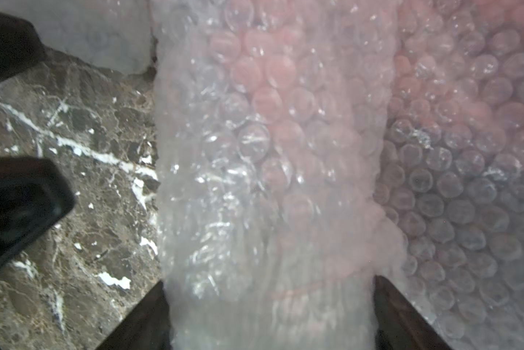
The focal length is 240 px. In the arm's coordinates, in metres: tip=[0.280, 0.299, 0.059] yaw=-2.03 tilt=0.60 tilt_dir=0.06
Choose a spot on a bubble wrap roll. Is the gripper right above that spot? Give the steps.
Bubble wrap roll: pixel (262, 117)
Going straight down, the gripper lands at: (291, 257)
Gap right in the picture ~ 0.008 m (measured in the arm's xy plane; from this camera angle, the point appears left of the landing spot)
Gap up in the picture ~ 0.058 m
Picture right, in the arm's axes = (cos(yaw), sin(yaw)) = (cos(-2.03), sin(-2.03)) = (-0.443, -0.896)
Picture up, in the arm's axes = (-sin(yaw), cos(yaw)) = (0.896, -0.443)
Move = gap right * picture right + gap up * picture up = 0.008 * (-0.443, -0.896) + 0.058 * (0.896, -0.443) = (0.048, -0.033) m
Goal = tip + move = (0.280, 0.299) + (0.048, -0.033) = (0.328, 0.266) m
Length of the move = sqrt(0.048**2 + (-0.033)**2) = 0.058 m
Lined up (within 0.02 m)? 0.058 >= 0.02, so no
